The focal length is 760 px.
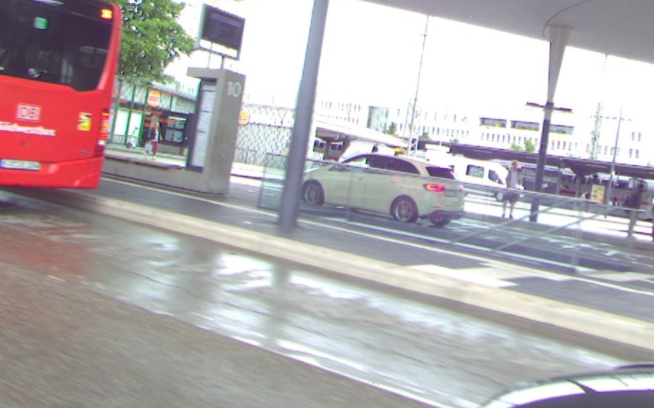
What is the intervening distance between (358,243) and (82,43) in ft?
15.4

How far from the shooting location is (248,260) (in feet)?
30.6

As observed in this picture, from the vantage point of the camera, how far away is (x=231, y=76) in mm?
16146

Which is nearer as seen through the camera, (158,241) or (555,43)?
(158,241)

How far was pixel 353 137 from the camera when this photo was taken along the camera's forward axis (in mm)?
61462

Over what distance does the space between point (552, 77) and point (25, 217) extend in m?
19.3

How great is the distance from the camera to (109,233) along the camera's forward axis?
10061 millimetres

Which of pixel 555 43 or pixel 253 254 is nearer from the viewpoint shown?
pixel 253 254

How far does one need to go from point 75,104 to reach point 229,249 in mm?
3104

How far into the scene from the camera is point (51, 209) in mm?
11853

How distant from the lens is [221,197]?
53.8 feet

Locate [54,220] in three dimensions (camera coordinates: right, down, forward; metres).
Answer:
(-3.46, 0.19, 10.69)

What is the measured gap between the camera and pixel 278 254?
9731mm

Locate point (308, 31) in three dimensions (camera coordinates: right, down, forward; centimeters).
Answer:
(-26, -254, 1165)

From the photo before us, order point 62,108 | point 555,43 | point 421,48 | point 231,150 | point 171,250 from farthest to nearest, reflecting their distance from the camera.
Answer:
point 421,48, point 555,43, point 231,150, point 62,108, point 171,250

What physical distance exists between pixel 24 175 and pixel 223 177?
5844 millimetres

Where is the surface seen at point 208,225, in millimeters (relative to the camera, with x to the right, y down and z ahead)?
(-1539, 259, 10652)

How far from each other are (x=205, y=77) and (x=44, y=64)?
5.83m

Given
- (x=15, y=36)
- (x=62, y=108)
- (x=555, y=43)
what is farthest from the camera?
(x=555, y=43)

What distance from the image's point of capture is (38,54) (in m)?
10.7

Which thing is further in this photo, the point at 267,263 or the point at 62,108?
the point at 62,108

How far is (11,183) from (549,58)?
63.9 feet

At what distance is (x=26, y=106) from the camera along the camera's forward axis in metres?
10.7
